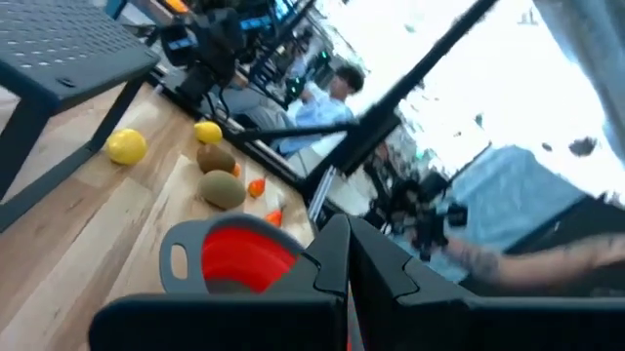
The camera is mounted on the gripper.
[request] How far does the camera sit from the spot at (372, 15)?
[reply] Approx. 269.7 cm.
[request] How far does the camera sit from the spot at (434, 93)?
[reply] Approx. 303.1 cm.
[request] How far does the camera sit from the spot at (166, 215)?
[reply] Approx. 34.4 cm.
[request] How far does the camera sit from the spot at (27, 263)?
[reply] Approx. 21.2 cm.
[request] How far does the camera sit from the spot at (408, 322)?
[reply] Approx. 5.1 cm.
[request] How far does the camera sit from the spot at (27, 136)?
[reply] Approx. 18.0 cm.
